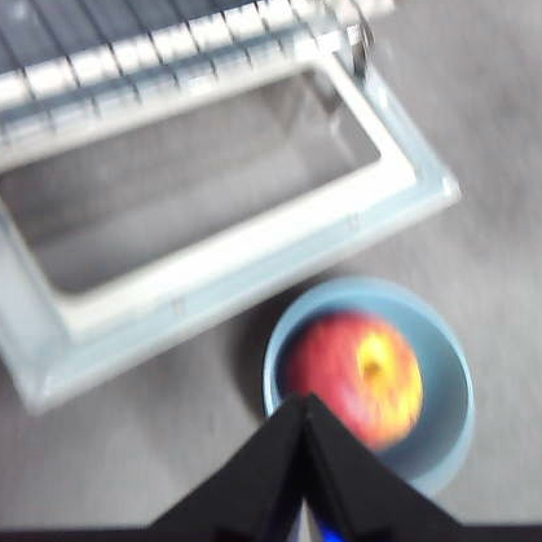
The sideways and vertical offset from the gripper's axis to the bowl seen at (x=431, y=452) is 70 millimeters to the right and 123 millimeters down.
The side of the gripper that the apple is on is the right.
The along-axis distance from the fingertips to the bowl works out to 167 millimeters.
